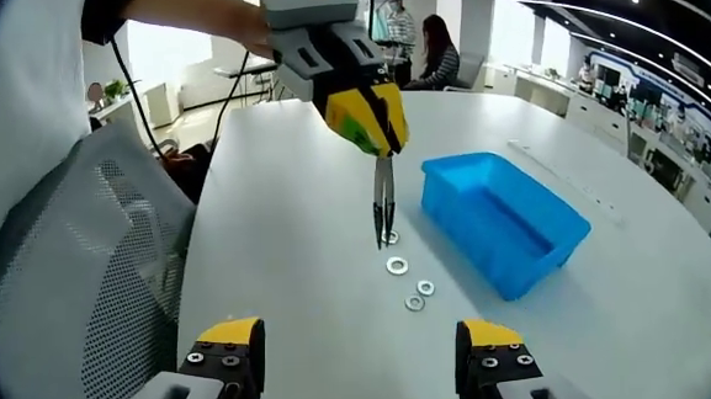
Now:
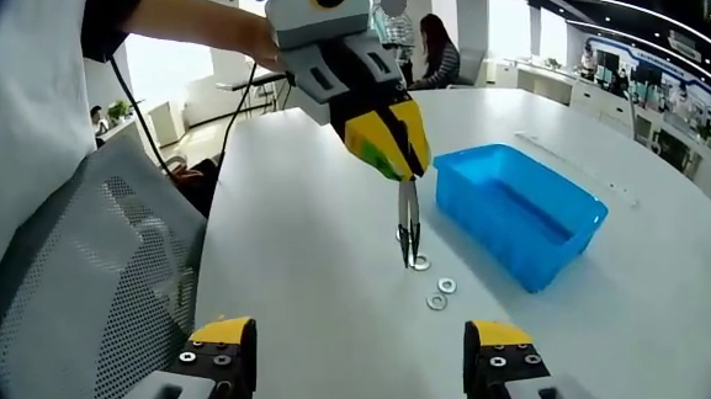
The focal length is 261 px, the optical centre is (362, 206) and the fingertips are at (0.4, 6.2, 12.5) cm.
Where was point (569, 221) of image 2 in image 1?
[552, 234]
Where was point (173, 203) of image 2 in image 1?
[163, 188]
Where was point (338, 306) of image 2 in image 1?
[318, 301]
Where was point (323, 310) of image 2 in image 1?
[304, 305]
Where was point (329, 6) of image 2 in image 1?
out of view
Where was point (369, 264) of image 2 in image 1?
[349, 262]
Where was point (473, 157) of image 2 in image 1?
[462, 163]
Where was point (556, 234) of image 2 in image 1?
[537, 246]
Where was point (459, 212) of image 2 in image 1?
[443, 218]
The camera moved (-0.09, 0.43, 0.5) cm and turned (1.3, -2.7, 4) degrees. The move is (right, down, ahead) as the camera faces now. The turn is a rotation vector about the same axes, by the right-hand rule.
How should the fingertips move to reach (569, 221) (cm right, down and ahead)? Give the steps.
Match in image 1: (552, 234)
Lens distortion: too large to triangulate
Depth ~ 21.6 cm
Right of the camera ~ 22.4 cm
Down from the camera ~ 1.6 cm
Offset = (right, down, depth) - fingertips = (22.4, 1.6, 21.6) - (0.4, 6.2, 12.5) = (22.0, -4.6, 9.1) cm
Is that point where the fingertips would close? no
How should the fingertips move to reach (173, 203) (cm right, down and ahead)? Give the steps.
Match in image 1: (163, 188)
Lens distortion: too large to triangulate
Depth ~ 24.8 cm
Right of the camera ~ -22.3 cm
Down from the camera ~ -0.3 cm
Offset = (right, down, depth) - fingertips = (-22.3, -0.3, 24.8) - (0.4, 6.2, 12.5) = (-22.7, -6.5, 12.3) cm
Is that point where the fingertips would close? no
